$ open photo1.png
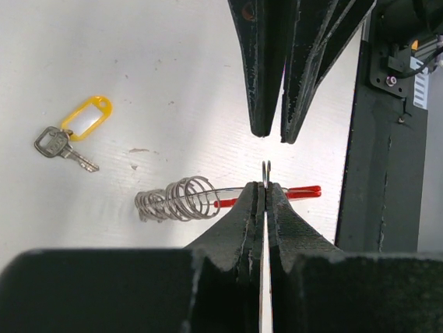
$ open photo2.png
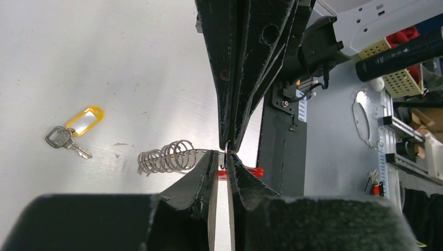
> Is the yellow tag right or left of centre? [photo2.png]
left
